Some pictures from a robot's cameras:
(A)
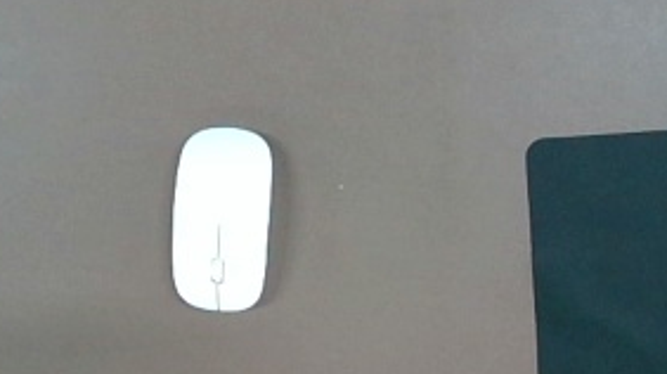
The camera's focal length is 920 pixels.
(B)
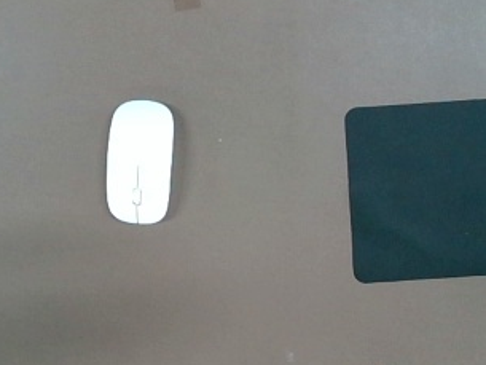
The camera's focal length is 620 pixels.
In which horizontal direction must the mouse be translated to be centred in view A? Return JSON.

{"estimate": "right"}

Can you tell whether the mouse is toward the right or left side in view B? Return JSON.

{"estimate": "left"}

